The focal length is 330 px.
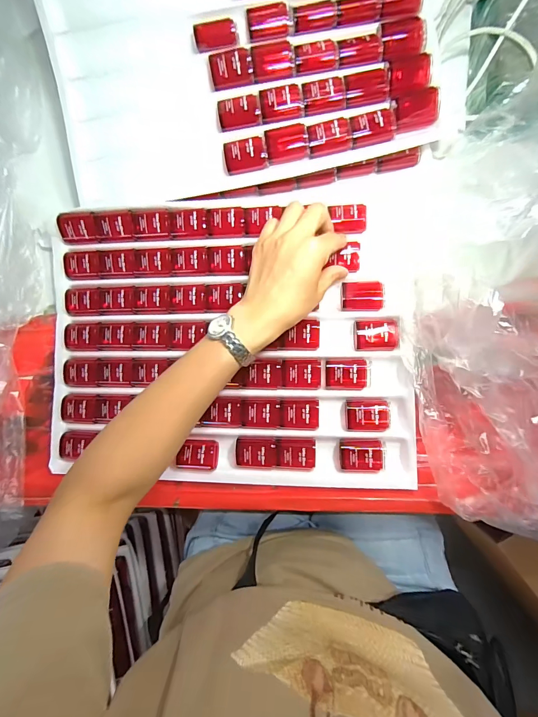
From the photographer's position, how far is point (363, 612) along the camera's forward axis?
298 millimetres

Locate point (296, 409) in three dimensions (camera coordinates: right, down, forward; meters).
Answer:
(0.028, 0.052, 0.337)

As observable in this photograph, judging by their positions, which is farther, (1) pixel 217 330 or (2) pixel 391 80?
(2) pixel 391 80

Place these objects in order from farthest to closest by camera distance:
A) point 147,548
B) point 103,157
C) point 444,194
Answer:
point 147,548 > point 103,157 > point 444,194

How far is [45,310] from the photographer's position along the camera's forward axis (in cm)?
39.9

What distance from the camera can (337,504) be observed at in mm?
354

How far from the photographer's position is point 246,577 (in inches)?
12.96

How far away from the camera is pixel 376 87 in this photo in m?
0.33

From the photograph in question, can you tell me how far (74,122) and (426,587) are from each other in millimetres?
640

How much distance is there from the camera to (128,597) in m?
0.46

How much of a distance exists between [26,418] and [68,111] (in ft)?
1.13

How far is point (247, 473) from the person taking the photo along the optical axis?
353 millimetres

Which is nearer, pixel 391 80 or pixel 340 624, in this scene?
pixel 340 624

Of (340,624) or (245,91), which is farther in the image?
(245,91)

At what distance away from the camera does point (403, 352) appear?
1.028 feet

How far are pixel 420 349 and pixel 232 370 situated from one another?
177 millimetres

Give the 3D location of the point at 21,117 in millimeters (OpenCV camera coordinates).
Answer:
(-303, -294, 404)

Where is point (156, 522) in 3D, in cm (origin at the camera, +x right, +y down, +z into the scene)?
(-19.6, 28.6, 57.5)

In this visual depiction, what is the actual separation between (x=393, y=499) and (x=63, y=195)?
51.5 cm

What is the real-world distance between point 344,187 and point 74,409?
38.2 centimetres

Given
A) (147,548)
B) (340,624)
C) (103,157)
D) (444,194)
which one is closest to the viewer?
(340,624)

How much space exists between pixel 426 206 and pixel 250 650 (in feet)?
1.32

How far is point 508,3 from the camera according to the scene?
0.31 m
